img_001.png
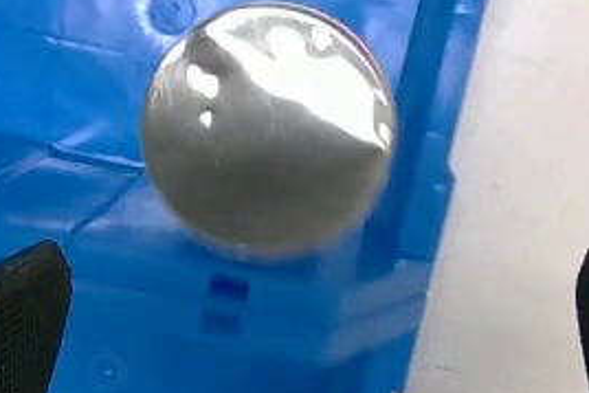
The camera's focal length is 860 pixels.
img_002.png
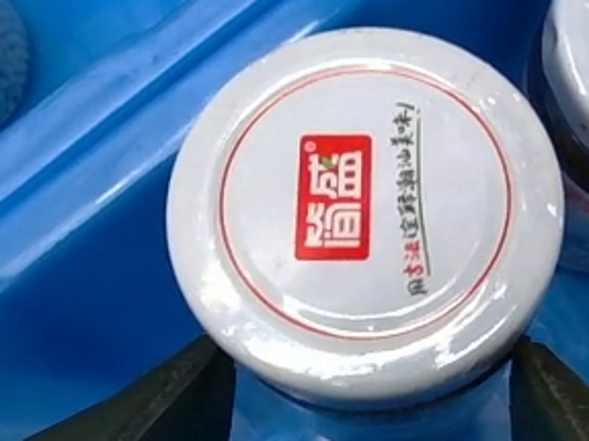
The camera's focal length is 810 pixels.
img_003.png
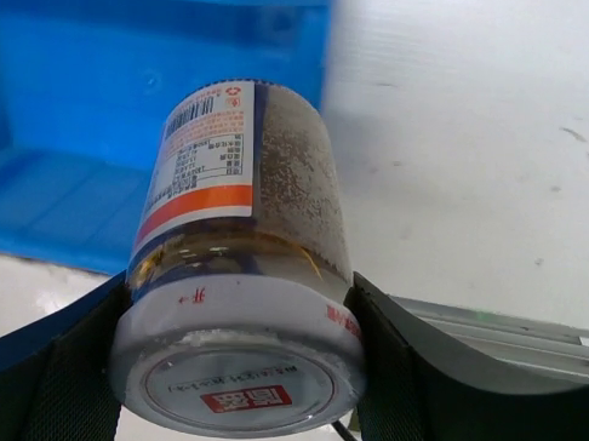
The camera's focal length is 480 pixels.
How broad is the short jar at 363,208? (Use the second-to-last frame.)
~55 millimetres
